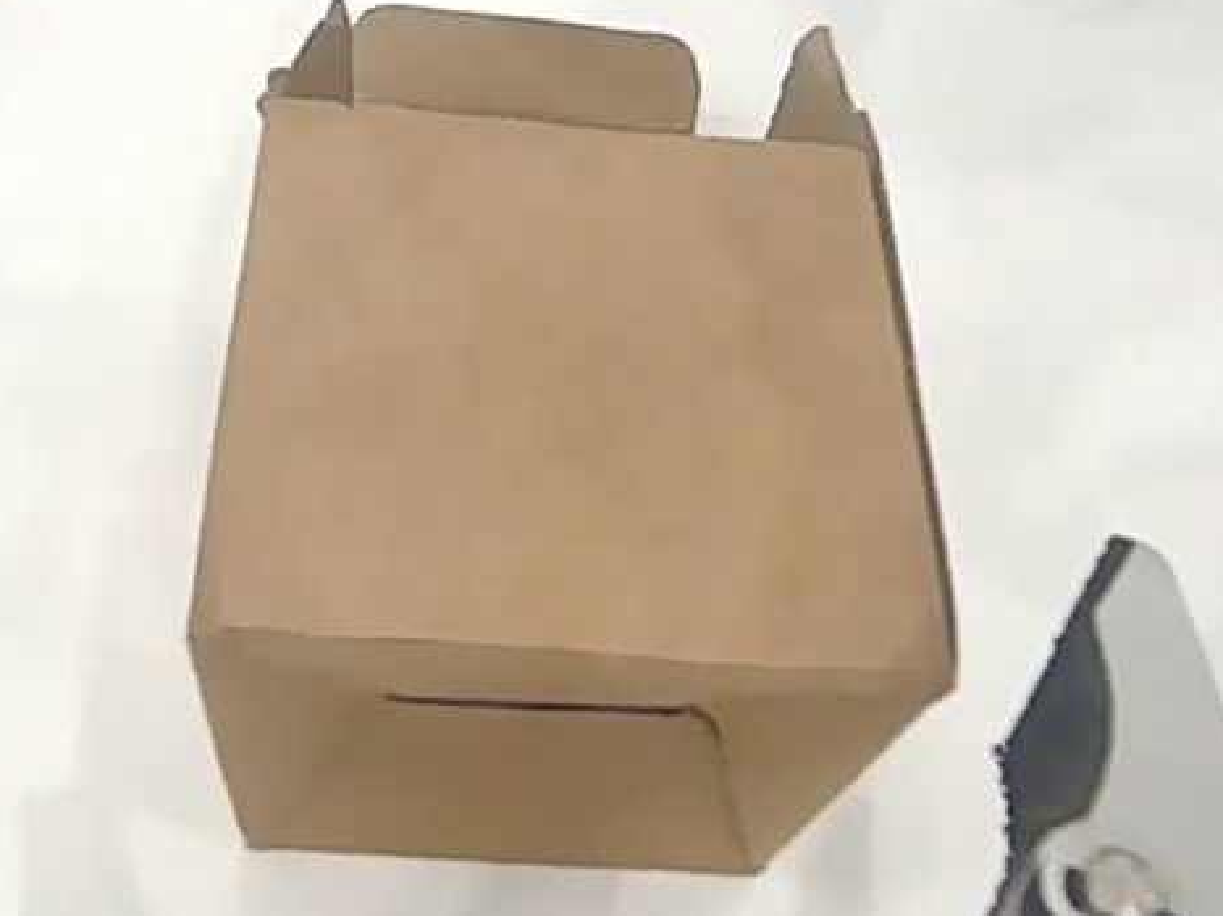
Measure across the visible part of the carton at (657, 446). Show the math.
Real size ≈ 7.9 cm
Edge pixels: (219, 421), (929, 463)
Apparent size = sqrt((929 - 219)^2 + (463 - 421)^2) = 711 px
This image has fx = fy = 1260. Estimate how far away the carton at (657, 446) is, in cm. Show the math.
Distance = focal length * real size / apparent size = 1260 * 7.9 / 711 = 14.0 cm
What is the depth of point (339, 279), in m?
0.15
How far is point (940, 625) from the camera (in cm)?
13.1
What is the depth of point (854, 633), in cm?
12.9
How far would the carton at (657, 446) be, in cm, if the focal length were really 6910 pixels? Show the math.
Distance = focal length * real size / apparent size = 6910 * 7.9 / 711 = 76.8 cm
